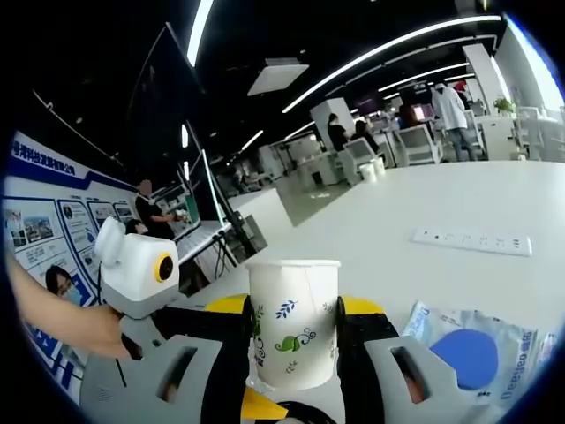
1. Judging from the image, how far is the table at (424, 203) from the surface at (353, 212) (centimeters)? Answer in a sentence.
The straight-line distance between the table at (424, 203) and the surface at (353, 212) is 25cm.
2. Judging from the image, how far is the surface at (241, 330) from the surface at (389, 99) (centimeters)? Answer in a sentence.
The straight-line distance between the surface at (241, 330) and the surface at (389, 99) is 604cm.
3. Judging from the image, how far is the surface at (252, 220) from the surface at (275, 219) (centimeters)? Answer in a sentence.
The straight-line distance between the surface at (252, 220) and the surface at (275, 219) is 28cm.
